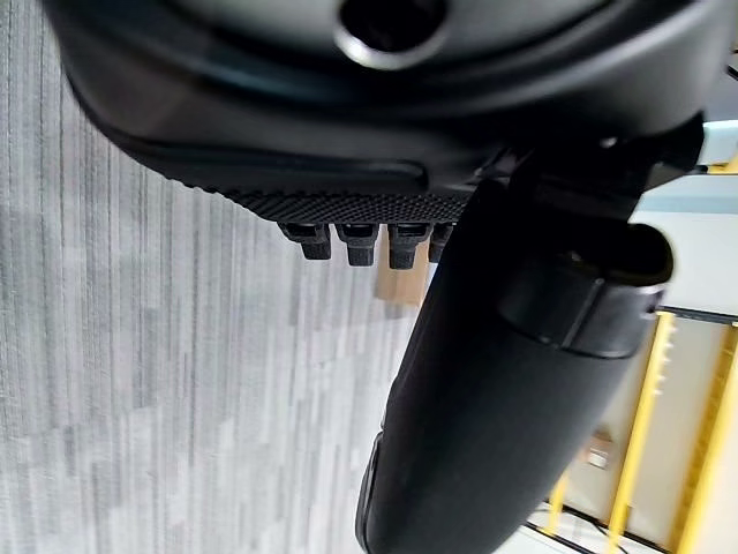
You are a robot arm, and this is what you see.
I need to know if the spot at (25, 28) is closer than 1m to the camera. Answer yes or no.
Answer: Yes
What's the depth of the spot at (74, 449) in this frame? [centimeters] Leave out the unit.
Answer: 58.0
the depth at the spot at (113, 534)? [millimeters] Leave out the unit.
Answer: 656
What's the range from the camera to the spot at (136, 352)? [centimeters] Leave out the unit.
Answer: 63.8
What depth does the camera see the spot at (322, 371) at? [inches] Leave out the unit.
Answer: 42.6
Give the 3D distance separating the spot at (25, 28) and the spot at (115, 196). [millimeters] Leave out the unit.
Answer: 234
